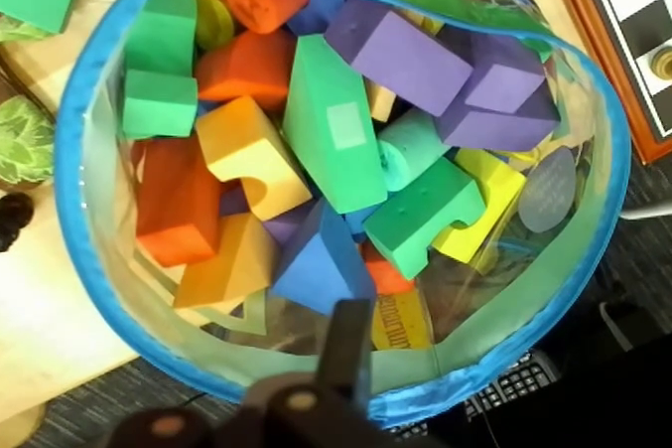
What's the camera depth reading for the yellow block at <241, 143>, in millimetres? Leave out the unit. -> 416
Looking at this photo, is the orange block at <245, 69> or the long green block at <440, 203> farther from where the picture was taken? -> long green block
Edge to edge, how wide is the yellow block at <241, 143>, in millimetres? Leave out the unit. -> 44
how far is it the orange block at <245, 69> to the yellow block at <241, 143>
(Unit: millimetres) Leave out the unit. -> 42
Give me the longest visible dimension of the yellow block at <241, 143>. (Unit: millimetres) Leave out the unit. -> 78
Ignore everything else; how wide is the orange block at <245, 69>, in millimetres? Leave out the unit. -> 50
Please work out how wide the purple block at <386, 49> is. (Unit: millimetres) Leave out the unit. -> 36
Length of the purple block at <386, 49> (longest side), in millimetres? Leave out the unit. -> 81
